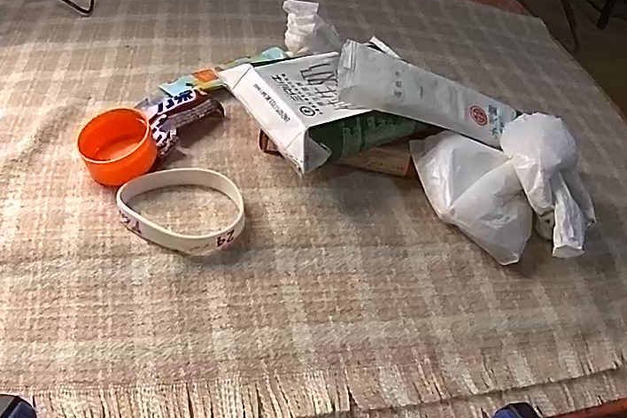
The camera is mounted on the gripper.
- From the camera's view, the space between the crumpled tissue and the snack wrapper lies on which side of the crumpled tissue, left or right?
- left
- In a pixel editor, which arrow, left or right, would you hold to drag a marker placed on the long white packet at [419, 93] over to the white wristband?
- left
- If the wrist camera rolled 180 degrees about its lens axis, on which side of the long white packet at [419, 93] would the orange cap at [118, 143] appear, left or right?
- right
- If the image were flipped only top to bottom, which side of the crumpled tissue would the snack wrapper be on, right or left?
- left
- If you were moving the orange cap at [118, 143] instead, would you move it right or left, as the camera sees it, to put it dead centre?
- right
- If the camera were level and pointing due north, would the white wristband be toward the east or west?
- west
